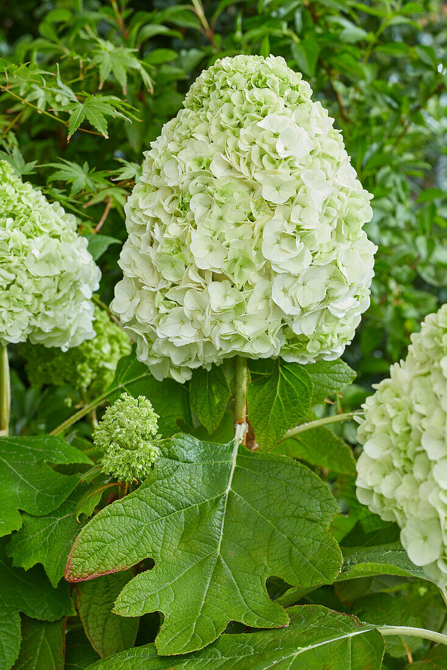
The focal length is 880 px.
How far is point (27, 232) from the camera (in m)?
0.688
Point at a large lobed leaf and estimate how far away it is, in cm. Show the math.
Pixel: (213, 539)
Edges: (66, 575), (335, 509)
Size in the image = sqrt((335 - 66)^2 + (575 - 509)^2) = 277 px
Physical size ≈ 18.2 cm
Depth = focal length * physical size / size in the image = 880 * 18.2 / 277 = 57.8 cm
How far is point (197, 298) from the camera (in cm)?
59.6
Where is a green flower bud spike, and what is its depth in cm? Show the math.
Pixel: (128, 438)
Edges: (125, 480), (131, 396)
Size in the image = sqrt((131 - 125)^2 + (480 - 396)^2) = 84 px
Physical size ≈ 5.5 cm
Depth = focal length * physical size / size in the image = 880 * 5.5 / 84 = 57.6 cm
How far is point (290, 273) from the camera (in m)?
0.583
